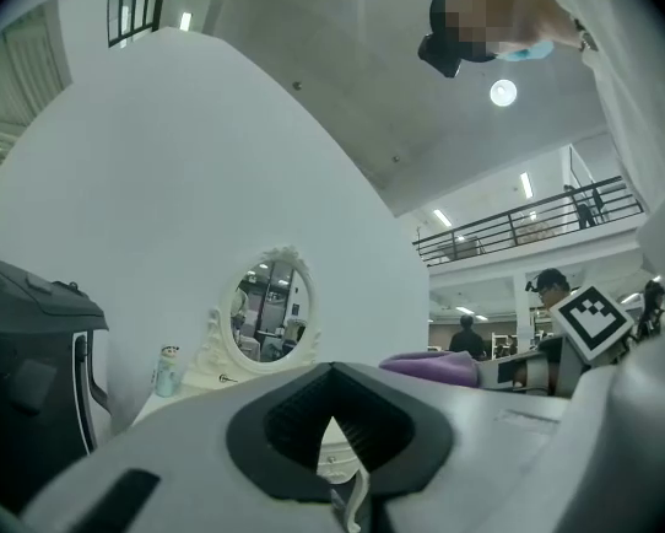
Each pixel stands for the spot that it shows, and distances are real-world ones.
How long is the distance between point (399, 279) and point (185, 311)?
1661mm

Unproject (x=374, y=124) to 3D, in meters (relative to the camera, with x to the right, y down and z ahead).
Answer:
(1.004, -3.336, 3.750)

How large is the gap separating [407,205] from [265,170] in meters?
4.841

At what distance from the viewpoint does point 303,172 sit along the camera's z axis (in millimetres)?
1288

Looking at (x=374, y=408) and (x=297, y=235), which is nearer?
(x=374, y=408)

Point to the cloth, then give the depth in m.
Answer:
(432, 367), 0.150 m

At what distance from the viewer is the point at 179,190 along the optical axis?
76.9cm

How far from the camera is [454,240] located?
3.770 metres

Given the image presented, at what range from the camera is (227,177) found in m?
0.939

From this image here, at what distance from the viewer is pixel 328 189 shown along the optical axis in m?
1.400

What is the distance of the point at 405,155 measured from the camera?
4298 mm

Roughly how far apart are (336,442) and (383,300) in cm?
112.3

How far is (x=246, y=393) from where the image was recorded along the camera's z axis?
6.8cm

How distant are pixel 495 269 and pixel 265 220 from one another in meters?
3.898

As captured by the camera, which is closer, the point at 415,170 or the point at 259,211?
the point at 259,211

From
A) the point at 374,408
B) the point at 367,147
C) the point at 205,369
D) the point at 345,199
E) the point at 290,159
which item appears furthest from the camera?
the point at 367,147

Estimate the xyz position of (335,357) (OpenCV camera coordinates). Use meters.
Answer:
(0.022, 0.586, 1.107)

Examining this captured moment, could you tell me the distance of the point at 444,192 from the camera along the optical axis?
13.951ft

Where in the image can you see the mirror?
(270, 321)
